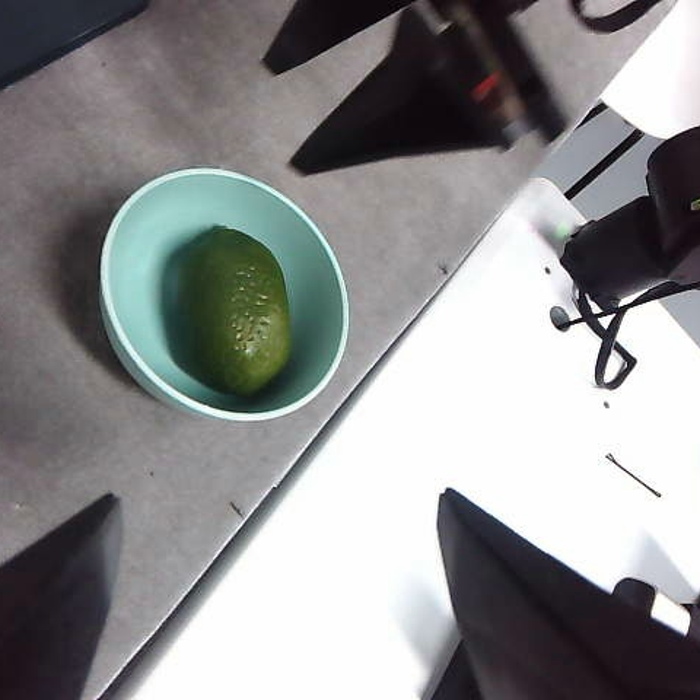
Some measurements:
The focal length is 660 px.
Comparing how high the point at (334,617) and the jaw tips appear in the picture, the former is lower.
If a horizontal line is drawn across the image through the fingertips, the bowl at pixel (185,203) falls above it.
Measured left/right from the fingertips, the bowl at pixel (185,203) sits 1.9 inches left.
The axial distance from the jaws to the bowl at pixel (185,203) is 8.9 inches.
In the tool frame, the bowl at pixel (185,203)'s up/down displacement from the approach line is 1.0 inches up.
